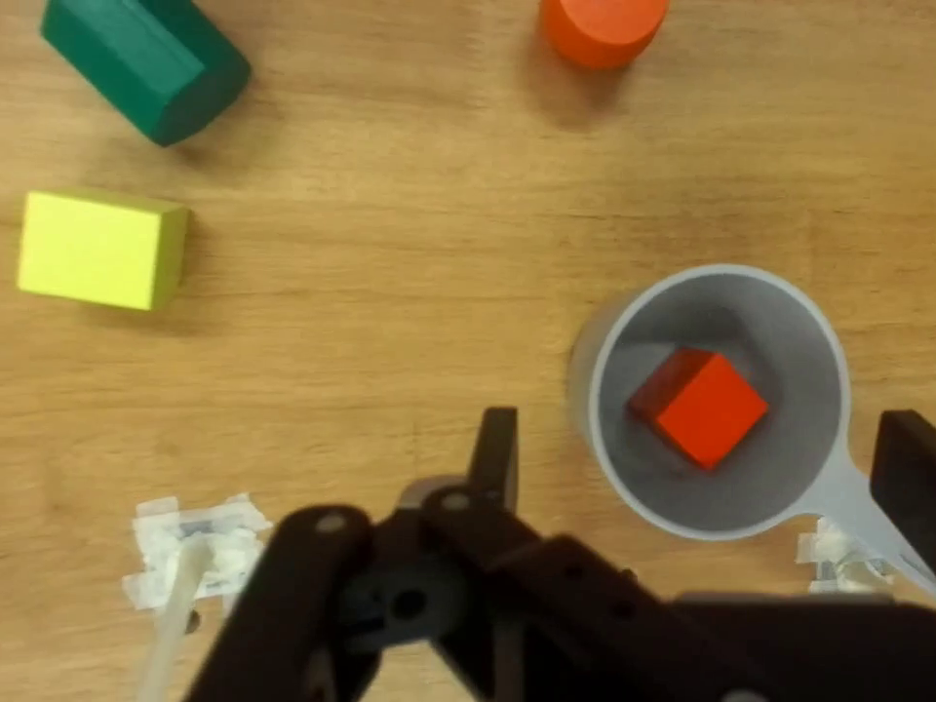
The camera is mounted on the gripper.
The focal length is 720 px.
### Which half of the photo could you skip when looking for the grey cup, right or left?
Left

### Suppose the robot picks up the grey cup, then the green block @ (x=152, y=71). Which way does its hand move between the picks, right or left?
Left

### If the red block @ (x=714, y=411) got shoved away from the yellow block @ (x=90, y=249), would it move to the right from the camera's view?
Yes

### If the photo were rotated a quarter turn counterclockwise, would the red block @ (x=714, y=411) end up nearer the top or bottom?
Top

